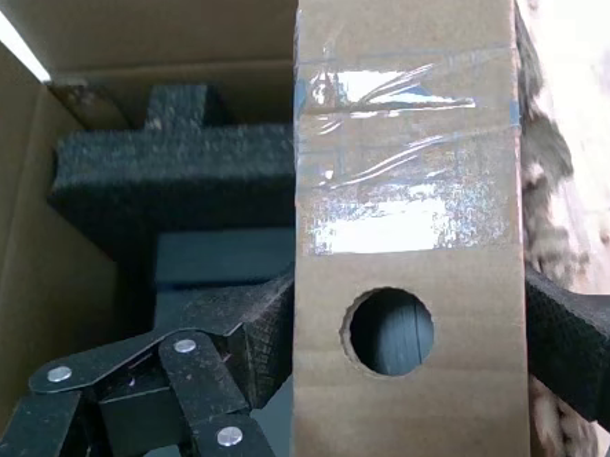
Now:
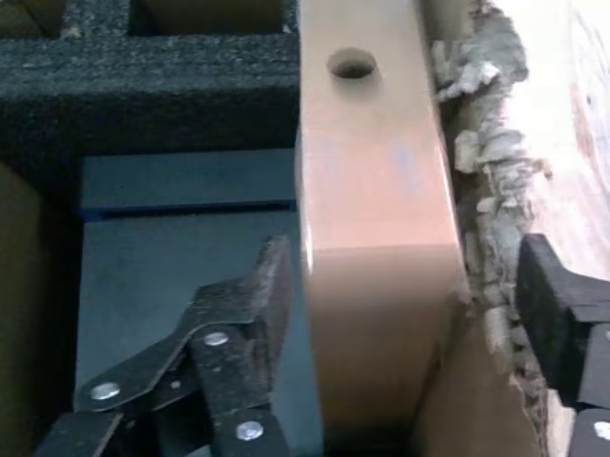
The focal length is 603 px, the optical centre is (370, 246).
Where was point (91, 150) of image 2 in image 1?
[166, 228]
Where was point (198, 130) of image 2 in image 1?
[264, 209]
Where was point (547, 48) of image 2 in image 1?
[600, 114]
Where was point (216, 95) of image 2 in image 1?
[281, 180]
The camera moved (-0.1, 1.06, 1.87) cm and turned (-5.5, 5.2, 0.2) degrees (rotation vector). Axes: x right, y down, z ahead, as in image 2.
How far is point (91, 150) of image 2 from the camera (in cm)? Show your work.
Match in image 1: (166, 228)
Lens distortion: small
Without the rotation = (166, 228) rotated by (5.5, -5.2, -0.2) degrees = (101, 169)
Parallax in y = 169 - 150 = 19 px
Pixels from centre = 169 - 246 = -77 px
Depth = (focal length * move down - pixels from centre * move ahead) / parallax = (603 * 1.06 - (-77) * 1.87) / 19 = (639.18 - (-143.99)) / 19 = 783.17 / 19 = 41.2 cm
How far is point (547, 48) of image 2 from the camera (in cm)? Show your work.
Match in image 1: (600, 114)
Lens distortion: small
Without the rotation = (600, 114) rotated by (5.5, -5.2, -0.2) degrees = (544, 56)
Parallax in y = 56 - 48 = 8 px, too small to triangulate
Depth: about 113.6 cm
